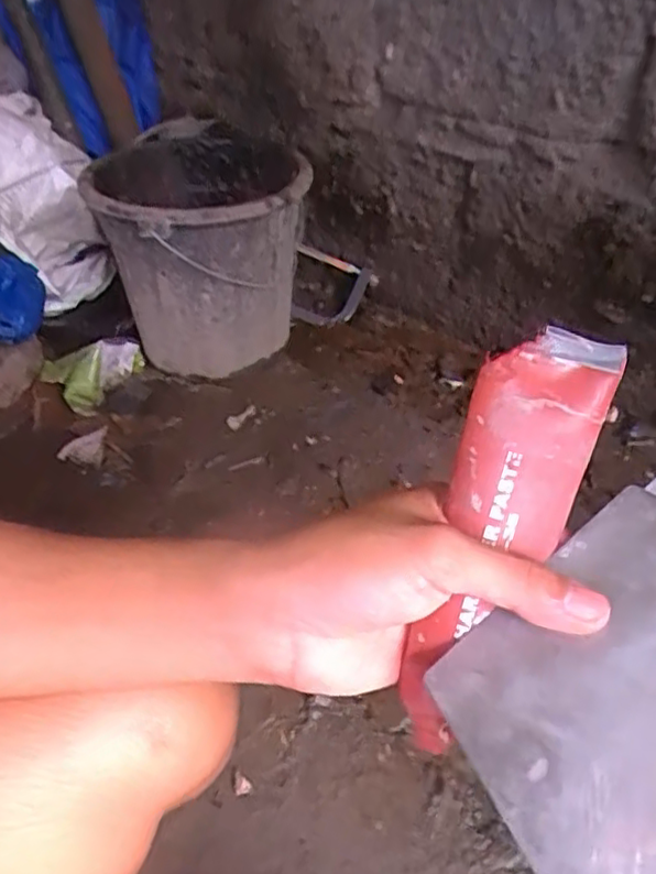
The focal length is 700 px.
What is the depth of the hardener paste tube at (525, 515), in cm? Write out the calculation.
Edges: (574, 333), (418, 746)
Real size ≈ 17.4 cm
Apparent size = √((574 - 418)² + (746 - 333)²) = 441 px
Depth = focal length · real size / apparent size = 700 · 17.4 / 441 = 27.6 cm
